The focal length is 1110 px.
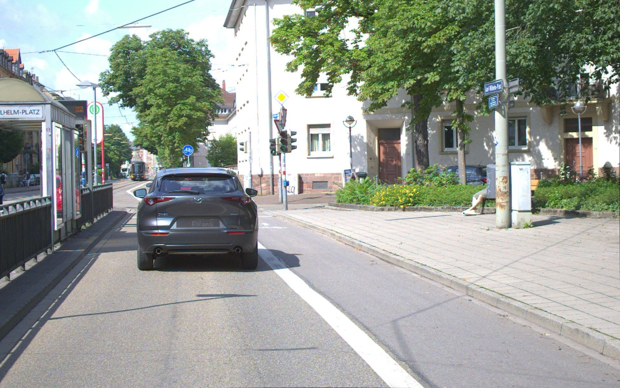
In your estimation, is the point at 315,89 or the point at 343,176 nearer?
the point at 315,89

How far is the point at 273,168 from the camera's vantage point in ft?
183

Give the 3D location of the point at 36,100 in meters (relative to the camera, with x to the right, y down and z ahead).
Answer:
(-4.69, -1.54, 19.07)

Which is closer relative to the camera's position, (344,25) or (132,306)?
(132,306)

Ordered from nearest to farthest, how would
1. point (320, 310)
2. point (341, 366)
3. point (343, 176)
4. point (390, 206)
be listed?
1. point (341, 366)
2. point (320, 310)
3. point (390, 206)
4. point (343, 176)

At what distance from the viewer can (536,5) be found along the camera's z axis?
89.1ft

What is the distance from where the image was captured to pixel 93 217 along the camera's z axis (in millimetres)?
26974

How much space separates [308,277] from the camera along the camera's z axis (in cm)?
1553

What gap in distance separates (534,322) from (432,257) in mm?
6678

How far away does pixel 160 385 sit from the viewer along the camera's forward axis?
305 inches

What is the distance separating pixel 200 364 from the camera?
8601 mm

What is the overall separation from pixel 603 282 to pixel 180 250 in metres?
5.82

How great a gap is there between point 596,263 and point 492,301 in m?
3.13

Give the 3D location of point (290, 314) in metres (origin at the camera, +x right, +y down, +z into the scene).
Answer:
(-0.19, 1.30, 11.65)

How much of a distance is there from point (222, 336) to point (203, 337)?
0.58 feet

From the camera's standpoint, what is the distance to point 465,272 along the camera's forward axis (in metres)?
15.1

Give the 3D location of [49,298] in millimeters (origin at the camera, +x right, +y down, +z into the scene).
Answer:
(-2977, 1236, 12755)

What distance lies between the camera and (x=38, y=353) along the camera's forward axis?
29.9ft

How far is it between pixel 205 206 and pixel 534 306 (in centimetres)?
558

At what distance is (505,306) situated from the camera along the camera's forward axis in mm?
11954

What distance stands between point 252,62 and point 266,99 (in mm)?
6798

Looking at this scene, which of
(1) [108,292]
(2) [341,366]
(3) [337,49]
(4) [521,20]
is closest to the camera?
(2) [341,366]

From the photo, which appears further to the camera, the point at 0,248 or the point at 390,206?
the point at 390,206
